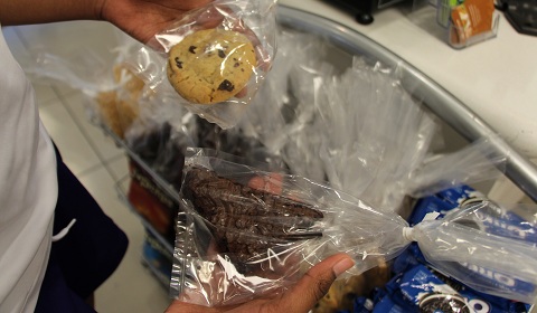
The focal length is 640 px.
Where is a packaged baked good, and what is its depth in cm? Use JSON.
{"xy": [120, 101], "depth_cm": 74.7}
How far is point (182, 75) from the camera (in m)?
0.583
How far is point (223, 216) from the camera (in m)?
0.526
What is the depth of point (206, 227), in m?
0.537
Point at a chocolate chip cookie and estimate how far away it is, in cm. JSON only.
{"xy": [210, 65], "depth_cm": 58.3}
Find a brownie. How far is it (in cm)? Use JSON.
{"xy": [247, 215], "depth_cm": 52.5}
